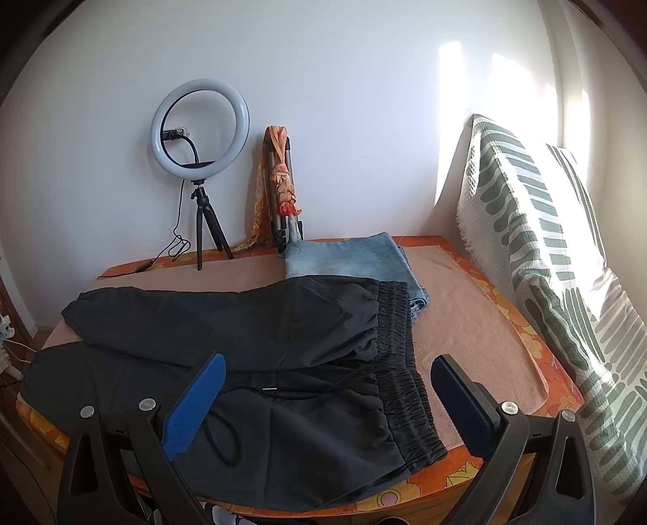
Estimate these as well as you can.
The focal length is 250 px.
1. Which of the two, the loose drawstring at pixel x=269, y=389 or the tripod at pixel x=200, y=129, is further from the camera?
tripod
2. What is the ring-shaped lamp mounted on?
The ring-shaped lamp is mounted on a small black tripod.
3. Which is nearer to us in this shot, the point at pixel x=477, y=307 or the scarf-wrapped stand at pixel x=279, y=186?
point at pixel x=477, y=307
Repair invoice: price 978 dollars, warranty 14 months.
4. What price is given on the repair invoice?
The price on the repair invoice is 978 dollars.
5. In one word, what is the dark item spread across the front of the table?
Pants
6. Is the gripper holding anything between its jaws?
No, the gripper's jaws are open and not holding anything.
